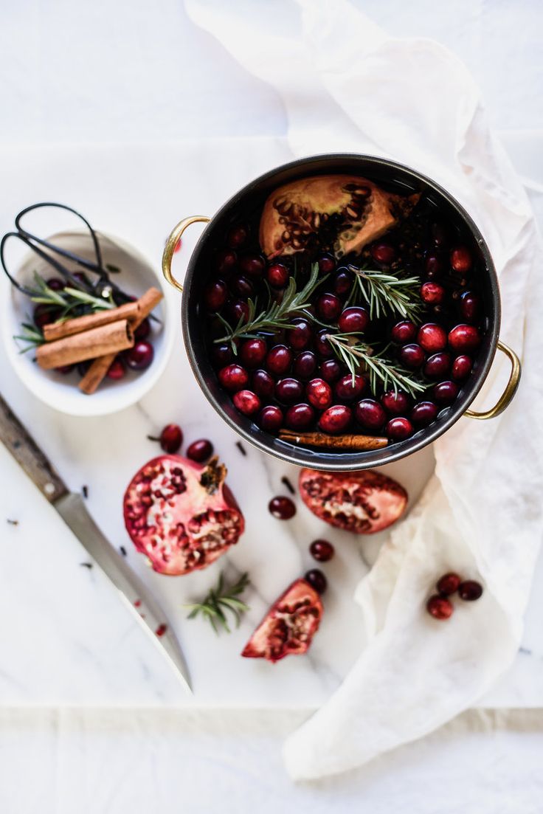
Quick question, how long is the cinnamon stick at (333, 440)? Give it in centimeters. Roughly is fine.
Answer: 8
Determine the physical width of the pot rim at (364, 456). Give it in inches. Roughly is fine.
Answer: 9
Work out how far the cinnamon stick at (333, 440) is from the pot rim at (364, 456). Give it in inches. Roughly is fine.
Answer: 1
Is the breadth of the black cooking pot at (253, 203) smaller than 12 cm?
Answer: No
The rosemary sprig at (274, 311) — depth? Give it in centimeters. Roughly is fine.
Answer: 77
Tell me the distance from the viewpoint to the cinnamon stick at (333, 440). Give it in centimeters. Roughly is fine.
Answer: 78
